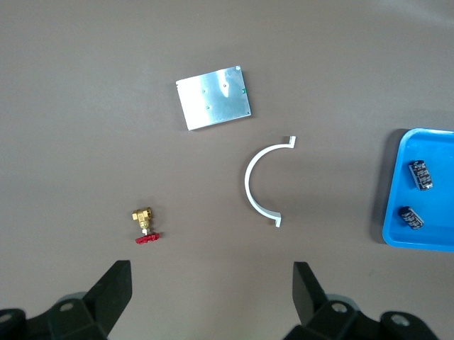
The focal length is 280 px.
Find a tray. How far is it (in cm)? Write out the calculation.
Location: (430, 145)
Endpoints: (418, 128), (418, 248)
Span in the image = 248 - 128 = 120 px
Real span ≈ 26.6 cm
Distance = focal length * real span / span in the image = 280 * 26.6 / 120 = 62.1 cm
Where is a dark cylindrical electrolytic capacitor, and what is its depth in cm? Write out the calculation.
Location: (406, 212)
Endpoints: (402, 208), (420, 227)
Span in the image = sqrt((420 - 402)^2 + (227 - 208)^2) = 26 px
Real span ≈ 5.5 cm
Distance = focal length * real span / span in the image = 280 * 5.5 / 26 = 59.2 cm
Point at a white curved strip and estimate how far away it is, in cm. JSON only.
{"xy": [273, 215], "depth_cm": 60.2}
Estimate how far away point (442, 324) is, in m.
0.673
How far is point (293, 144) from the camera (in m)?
0.572
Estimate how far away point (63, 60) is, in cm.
56.6
